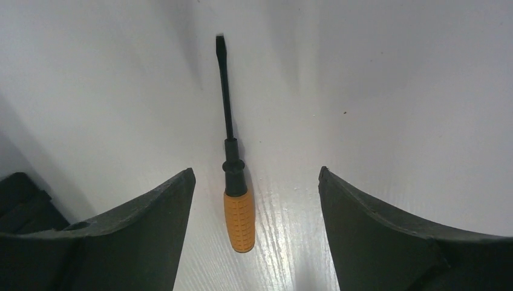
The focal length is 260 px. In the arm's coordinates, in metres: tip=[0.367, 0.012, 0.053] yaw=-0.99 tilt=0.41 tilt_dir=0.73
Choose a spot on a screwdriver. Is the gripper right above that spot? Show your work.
Screwdriver: pixel (233, 164)
Going straight down, the gripper lands at: (260, 139)
Offset right in the picture ≈ -0.020 m
Offset up in the picture ≈ -0.017 m
Picture right, in the arm's axes = (cos(yaw), sin(yaw)) = (cos(-0.99), sin(-0.99)) = (0.549, -0.836)
Picture up, in the arm's axes = (-sin(yaw), cos(yaw)) = (0.836, 0.549)
Move = offset right × picture right + offset up × picture up = -0.020 × (0.549, -0.836) + (-0.017) × (0.836, 0.549) = (-0.025, 0.007) m
Goal = tip + move = (0.367, 0.012) + (-0.025, 0.007) = (0.342, 0.019) m
Length of the move = √((-0.025)² + 0.007²) = 0.026 m
Lined up (within 0.02 m)? 0.026 ≥ 0.02, so no
